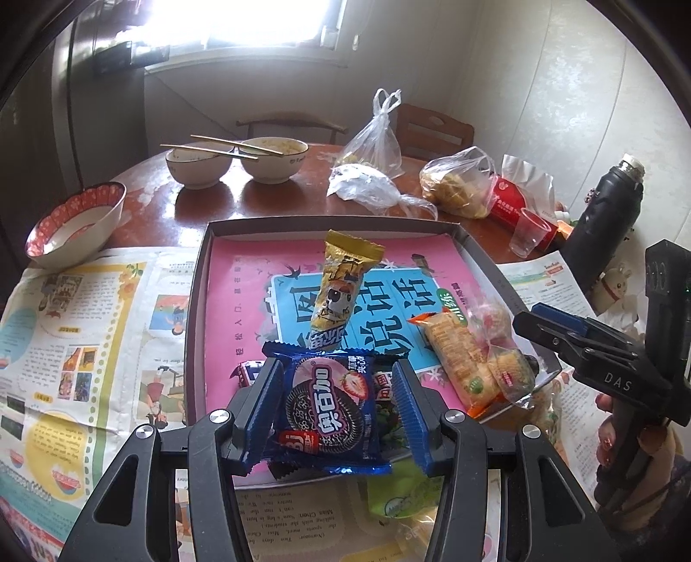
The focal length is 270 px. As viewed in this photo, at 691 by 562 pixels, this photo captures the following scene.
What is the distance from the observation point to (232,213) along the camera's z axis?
0.32 meters

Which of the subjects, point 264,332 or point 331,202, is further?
point 331,202

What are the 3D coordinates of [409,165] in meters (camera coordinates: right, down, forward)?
(0.178, -0.335, 0.611)

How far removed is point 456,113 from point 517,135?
427 mm

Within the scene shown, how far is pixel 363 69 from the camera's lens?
897 millimetres

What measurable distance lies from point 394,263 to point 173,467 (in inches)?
10.50

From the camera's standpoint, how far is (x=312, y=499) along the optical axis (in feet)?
0.43

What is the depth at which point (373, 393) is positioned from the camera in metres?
0.14

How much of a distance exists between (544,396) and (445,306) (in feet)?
0.45

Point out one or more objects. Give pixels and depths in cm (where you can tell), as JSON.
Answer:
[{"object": "bowls", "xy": [271, 159], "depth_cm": 34.2}, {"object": "wooden table", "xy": [302, 190], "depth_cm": 39.7}, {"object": "window", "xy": [258, 21]}]

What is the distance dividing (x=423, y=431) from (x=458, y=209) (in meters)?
0.44

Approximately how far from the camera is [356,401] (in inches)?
5.12

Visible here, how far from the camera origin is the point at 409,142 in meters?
1.02

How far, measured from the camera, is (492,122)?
88.6 centimetres

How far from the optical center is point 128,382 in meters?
0.15

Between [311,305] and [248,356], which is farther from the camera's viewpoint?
[311,305]

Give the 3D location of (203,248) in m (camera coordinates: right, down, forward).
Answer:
(-0.121, -0.042, 0.210)
